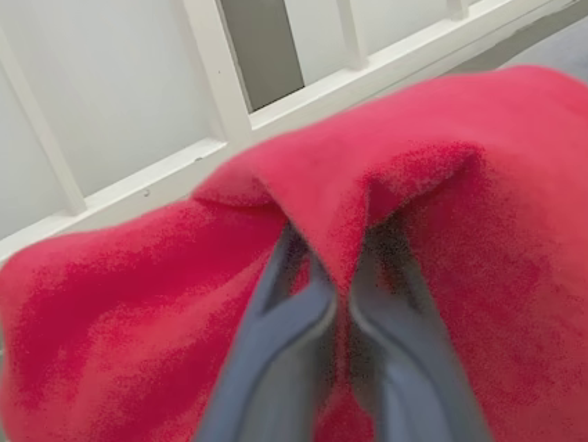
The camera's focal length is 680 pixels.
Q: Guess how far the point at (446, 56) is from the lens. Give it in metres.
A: 0.963
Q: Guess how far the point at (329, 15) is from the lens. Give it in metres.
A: 1.067
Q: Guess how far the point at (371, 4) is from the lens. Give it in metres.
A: 1.156
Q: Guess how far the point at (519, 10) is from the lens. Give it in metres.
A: 1.006
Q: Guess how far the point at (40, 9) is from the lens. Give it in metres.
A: 0.875
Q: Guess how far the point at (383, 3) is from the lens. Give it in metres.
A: 1.186
